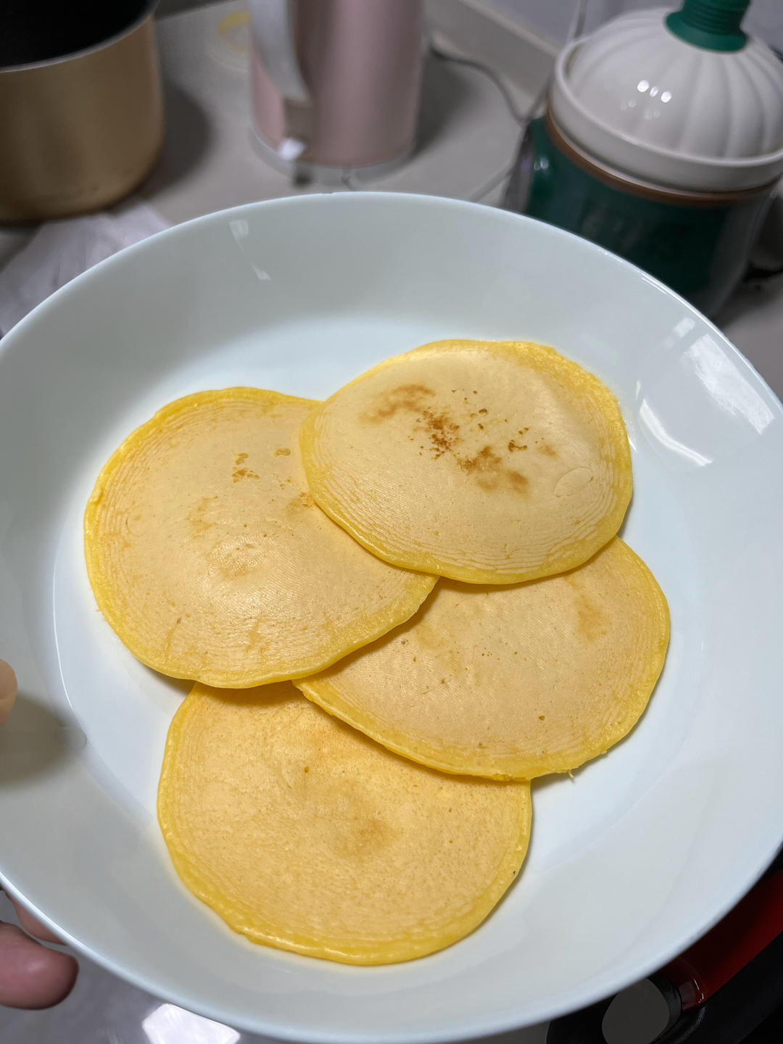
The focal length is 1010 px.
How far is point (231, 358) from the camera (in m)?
0.35
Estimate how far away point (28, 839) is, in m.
0.24
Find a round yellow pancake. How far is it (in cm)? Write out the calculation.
Pixel: (510, 670)
Endpoints: (325, 708), (666, 630)
Size in the image = sqrt((666 - 325)**2 + (708 - 630)**2) = 350 px
Physical size ~ 9.8 cm
Distance = focal length * physical size / size in the image = 1010 * 9.8 / 350 = 28.3 cm
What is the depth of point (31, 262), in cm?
40.6
